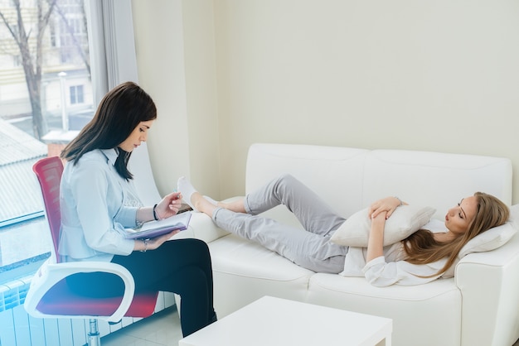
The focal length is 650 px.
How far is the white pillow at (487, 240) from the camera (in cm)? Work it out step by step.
Opposite edges: (458, 254), (517, 229)
Real size ≈ 26.2 cm
Size in the image = √((517 - 458)² + (254 - 229)²) = 64 px
Depth = focal length × real size / size in the image = 650 × 26.2 / 64 = 266.1 cm
